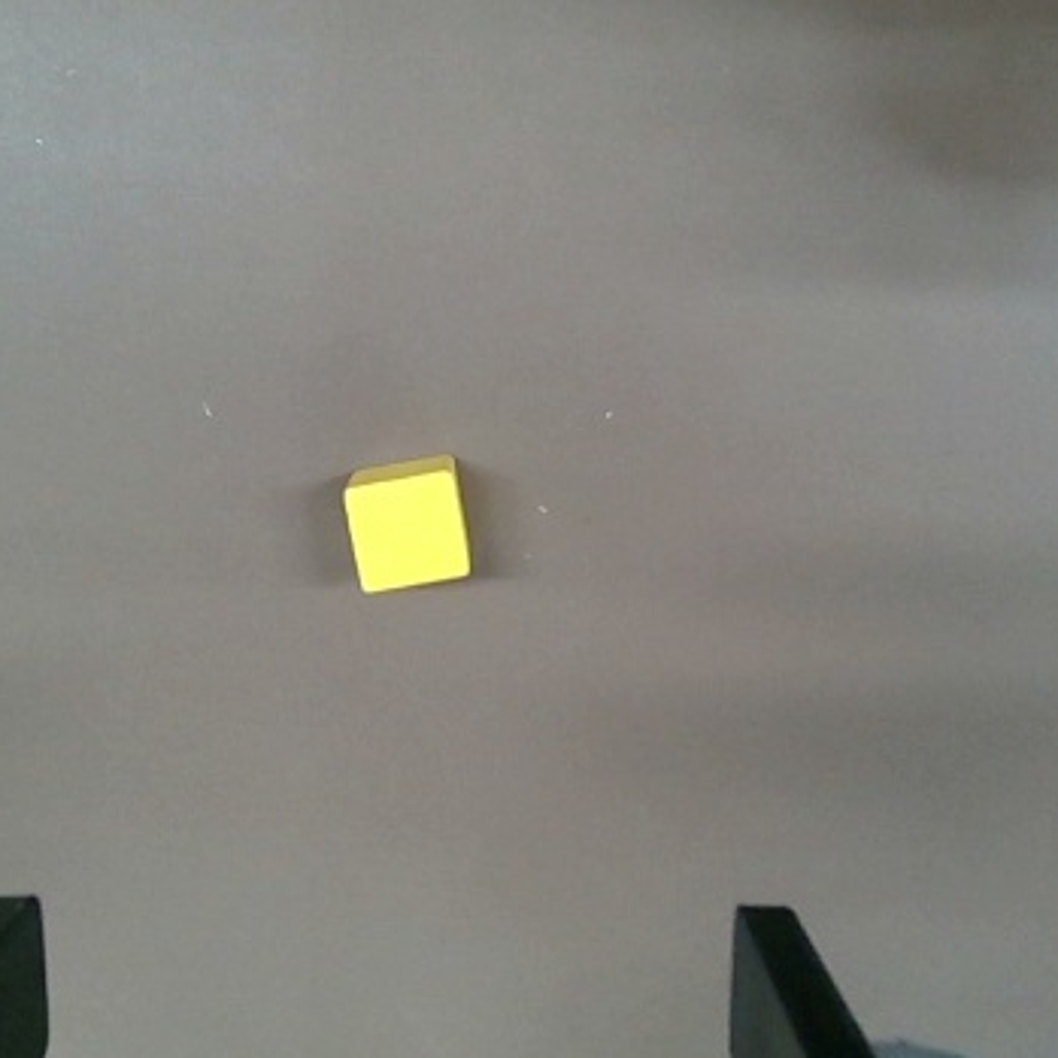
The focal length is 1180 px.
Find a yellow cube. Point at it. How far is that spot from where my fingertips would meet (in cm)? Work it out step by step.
Where the fingertips would meet: at (400, 935), depth: about 16.4 cm
Yellow cube: at (404, 504), depth: about 52.4 cm
Forward = object depth - fingertip depth = 52.4 - 16.4 = 36.0 cm
Right of the fingertips: about -2.2 cm
Down from the fingertips: about -6.1 cm
Total distance = sqrt(forward^2 + right^2 + down^2) = sqrt(36.0^2 + (-2.2)^2 + (-6.1)^2) = 36.6 cm
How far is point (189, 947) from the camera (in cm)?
62.1
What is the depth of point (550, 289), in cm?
55.1
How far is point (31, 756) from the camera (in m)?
0.597
